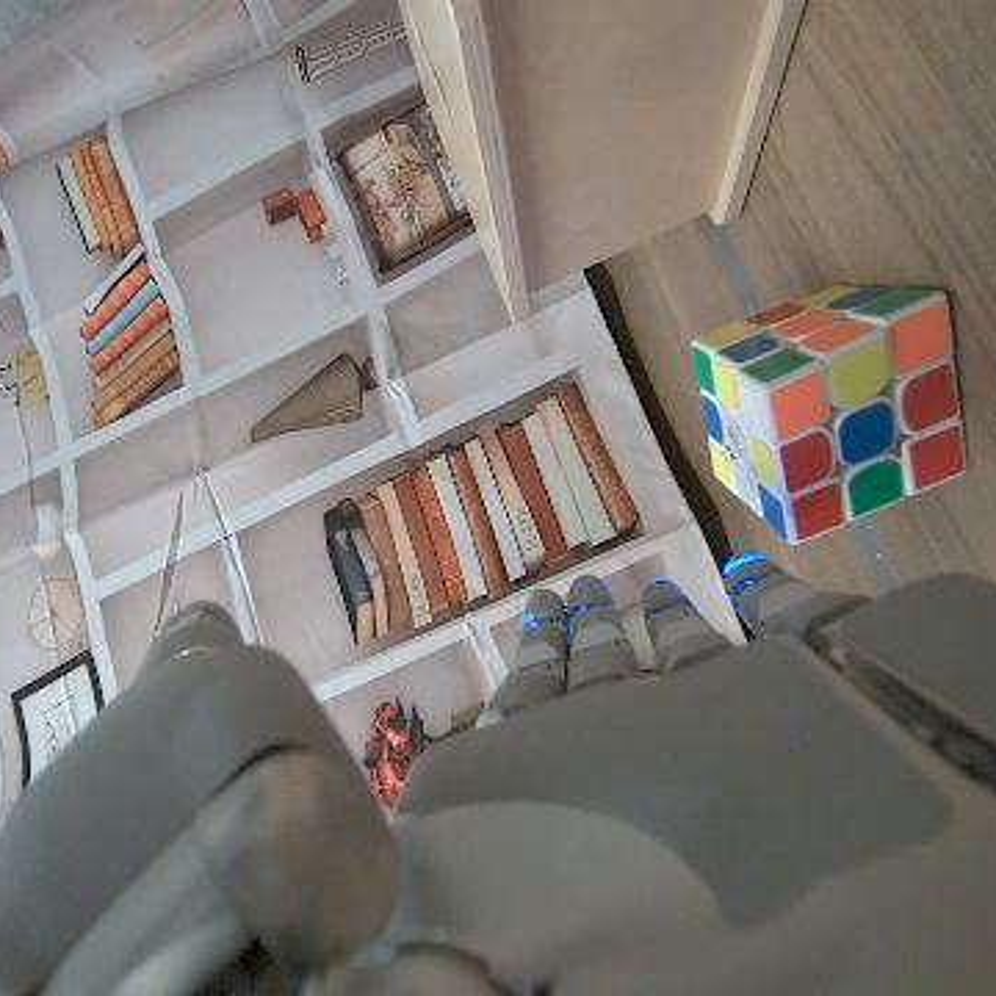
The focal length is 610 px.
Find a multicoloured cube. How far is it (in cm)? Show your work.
Position in the image: (831, 372)
Edge pixels: (802, 300), (872, 510)
Size in the image = √((872 − 802)² + (510 − 300)²) = 221 px
True size ≈ 7.0 cm
Depth = focal length × true size ÷ size in the image = 610 × 7.0 ÷ 221 = 19.3 cm
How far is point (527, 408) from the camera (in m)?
0.534
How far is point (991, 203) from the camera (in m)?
0.155
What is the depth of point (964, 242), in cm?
16.7
